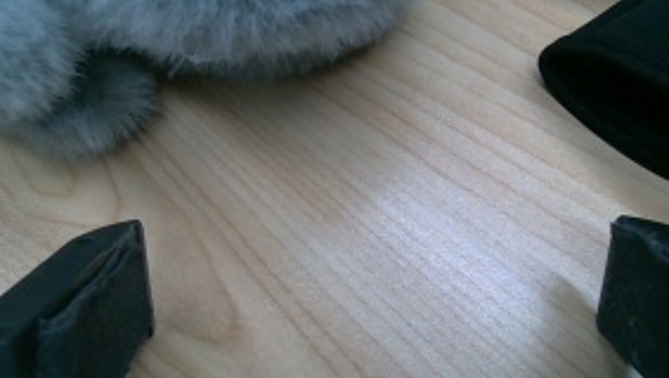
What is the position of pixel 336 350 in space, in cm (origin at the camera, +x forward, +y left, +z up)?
(9.5, 0.0, -3.0)

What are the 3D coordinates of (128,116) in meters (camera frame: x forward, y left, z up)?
(0.118, 0.048, 0.017)

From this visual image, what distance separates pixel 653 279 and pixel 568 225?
0.035 metres

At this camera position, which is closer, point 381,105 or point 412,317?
point 412,317

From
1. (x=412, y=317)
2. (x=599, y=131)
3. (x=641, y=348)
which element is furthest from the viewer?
(x=599, y=131)

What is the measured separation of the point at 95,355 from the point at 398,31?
0.353 ft

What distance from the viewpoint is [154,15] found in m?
0.101

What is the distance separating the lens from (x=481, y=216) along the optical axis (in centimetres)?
10.9

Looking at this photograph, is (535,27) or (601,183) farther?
(535,27)

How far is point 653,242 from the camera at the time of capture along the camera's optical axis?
0.245 ft

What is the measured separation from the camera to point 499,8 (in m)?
0.141

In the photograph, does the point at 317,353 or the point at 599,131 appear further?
the point at 599,131

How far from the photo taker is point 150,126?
0.395ft

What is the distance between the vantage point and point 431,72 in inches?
5.11

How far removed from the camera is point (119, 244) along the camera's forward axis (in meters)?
0.072

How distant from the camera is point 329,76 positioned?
0.422 ft

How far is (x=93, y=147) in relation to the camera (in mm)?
115

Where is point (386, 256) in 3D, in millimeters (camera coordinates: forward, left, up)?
(104, -11, -14)

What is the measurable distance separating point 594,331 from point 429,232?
3.6cm

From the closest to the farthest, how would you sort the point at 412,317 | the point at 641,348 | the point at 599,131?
the point at 641,348
the point at 412,317
the point at 599,131

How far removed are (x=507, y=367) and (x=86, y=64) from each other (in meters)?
0.108

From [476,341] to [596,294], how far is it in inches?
1.05

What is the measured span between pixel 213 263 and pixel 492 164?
0.212 feet
